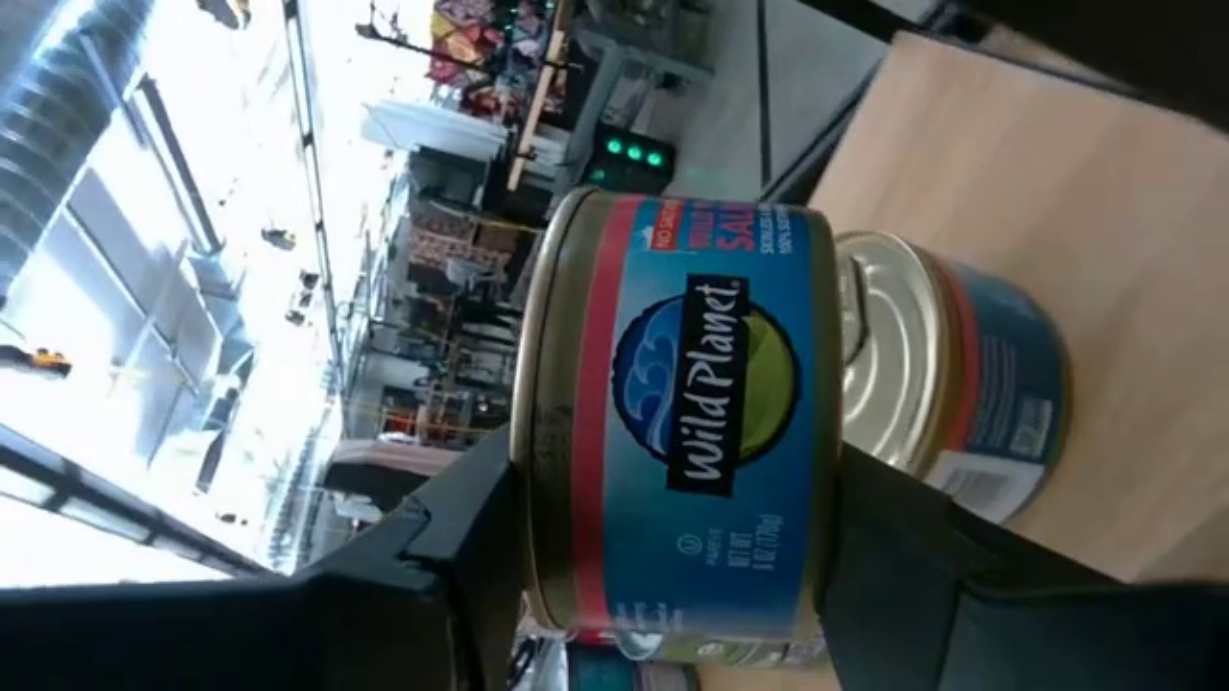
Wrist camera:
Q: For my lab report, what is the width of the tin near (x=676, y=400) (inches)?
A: about 1.8 inches
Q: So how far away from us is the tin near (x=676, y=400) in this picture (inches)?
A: about 3.4 inches
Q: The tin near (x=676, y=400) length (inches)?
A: about 2.7 inches
